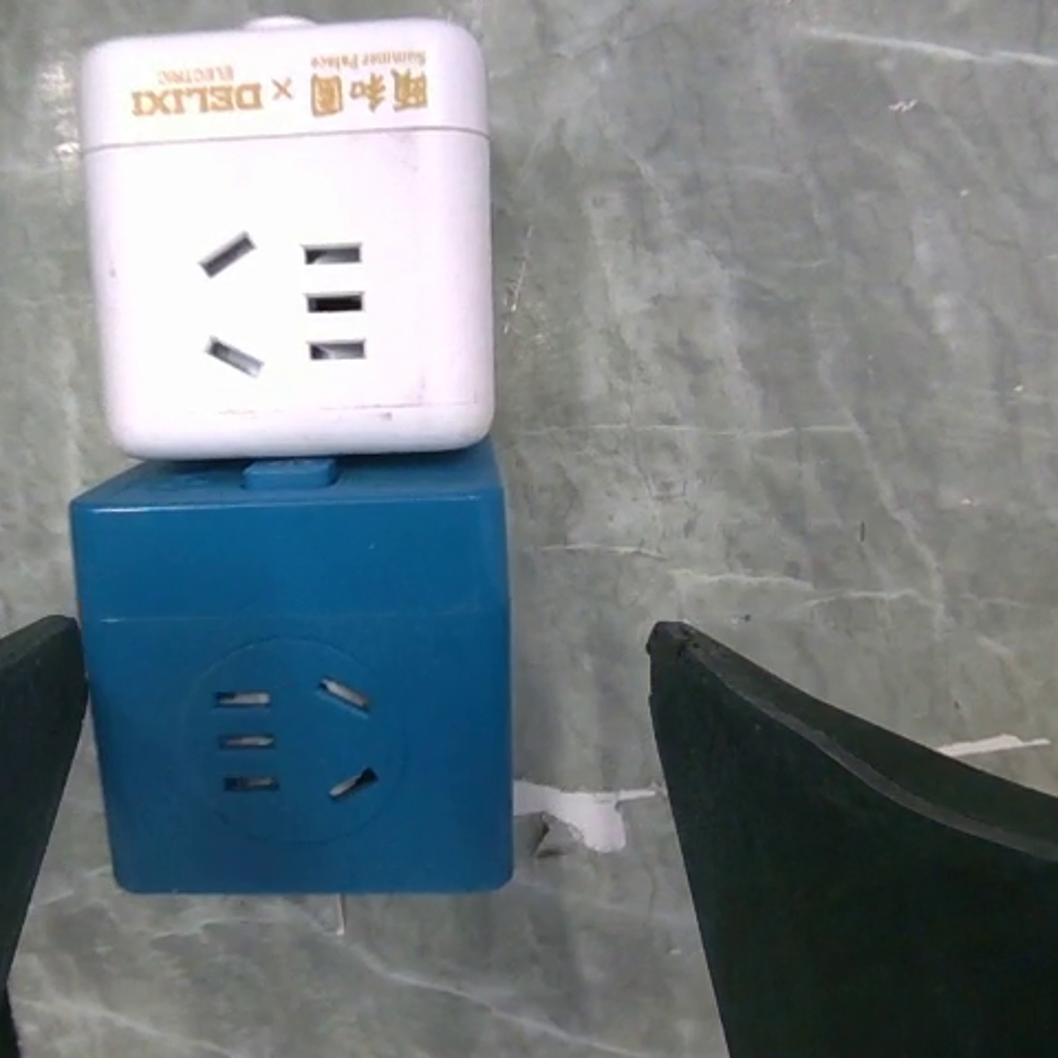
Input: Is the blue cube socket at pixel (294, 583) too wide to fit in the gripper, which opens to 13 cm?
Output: no
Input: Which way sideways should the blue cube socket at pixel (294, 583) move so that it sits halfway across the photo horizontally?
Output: right
